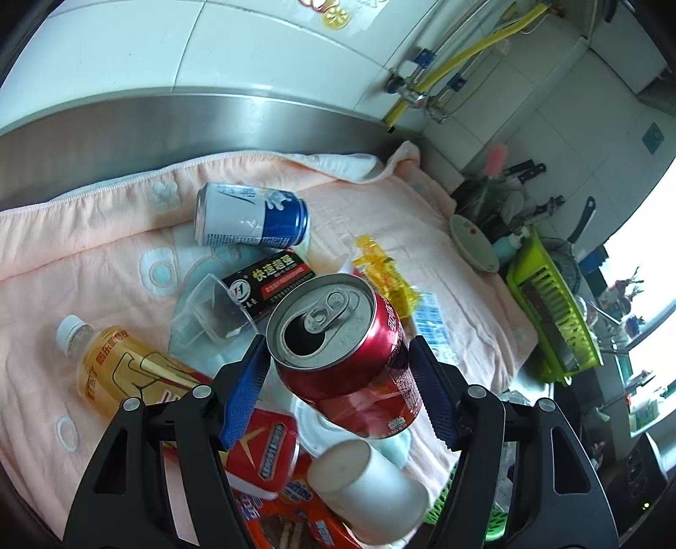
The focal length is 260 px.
The distance from the camera to the white paper cup seen at x=368, y=486 is 0.12 m.
From the lens, point x=370, y=118 is about 0.46 m away.
Of the soda can seen at x=349, y=355 and point x=515, y=338, the camera is farther from point x=515, y=338.
Of point x=414, y=131 and the yellow wrapper seen at x=385, y=275, the one with the larger depth is point x=414, y=131.
The range from the camera to point x=414, y=424 is 0.25 m.
Looking at point x=250, y=364 and point x=281, y=253, what sits nearer the lens is point x=250, y=364.
The estimated distance from the white paper cup seen at x=368, y=486 to the yellow wrapper seen at x=385, y=275 is 0.21 m.
Point x=181, y=182 lies at roughly 0.24 m from the camera.
